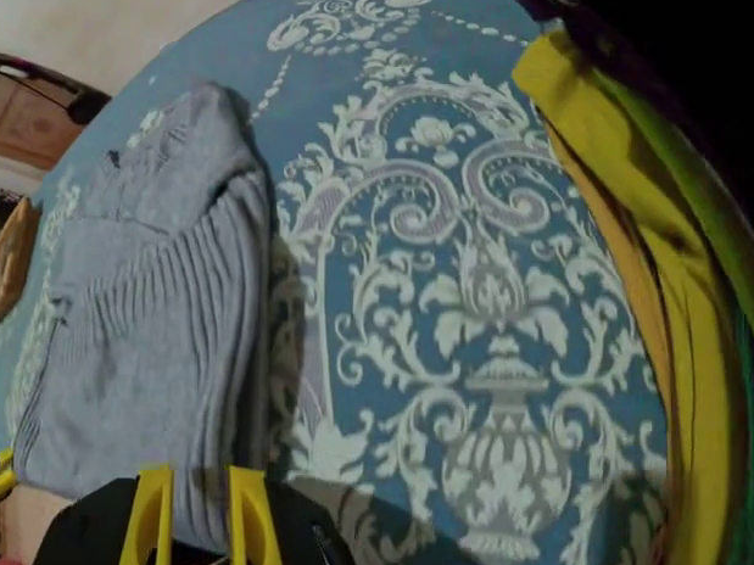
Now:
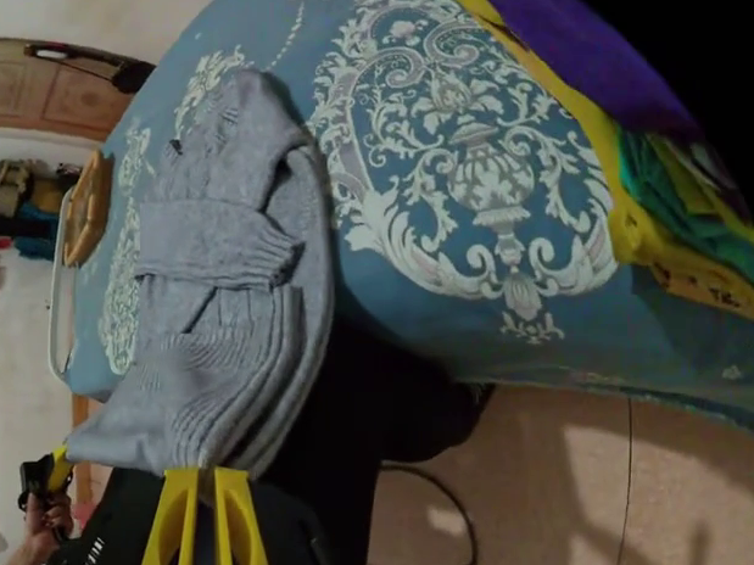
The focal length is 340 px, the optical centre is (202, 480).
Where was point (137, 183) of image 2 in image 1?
[57, 245]
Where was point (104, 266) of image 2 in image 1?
[16, 334]
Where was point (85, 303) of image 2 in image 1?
out of view
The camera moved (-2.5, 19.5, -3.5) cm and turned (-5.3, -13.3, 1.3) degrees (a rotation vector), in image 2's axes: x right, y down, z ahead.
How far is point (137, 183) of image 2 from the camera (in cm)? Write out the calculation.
Match in image 1: (57, 245)
Lens distortion: too large to triangulate
Depth by eye ~ 66.6 cm
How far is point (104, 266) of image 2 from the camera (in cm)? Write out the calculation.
Match in image 1: (16, 334)
Lens distortion: too large to triangulate
Depth by eye ~ 89.7 cm
